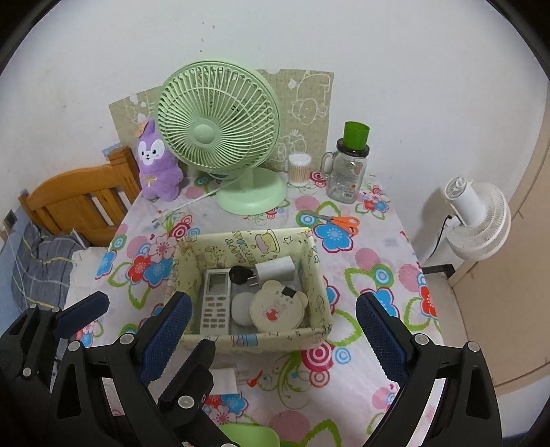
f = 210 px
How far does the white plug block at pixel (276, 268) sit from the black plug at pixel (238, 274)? About 65 mm, straight-line.
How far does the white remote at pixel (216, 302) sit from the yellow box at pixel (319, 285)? About 158 mm, straight-line.
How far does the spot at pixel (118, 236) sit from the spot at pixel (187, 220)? About 198 mm, straight-line.
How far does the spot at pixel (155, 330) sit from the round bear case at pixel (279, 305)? About 218 mm, straight-line.
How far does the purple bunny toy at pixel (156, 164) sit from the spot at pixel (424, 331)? About 665 mm, straight-line.
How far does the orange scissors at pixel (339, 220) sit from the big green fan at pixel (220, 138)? About 294 mm, straight-line.
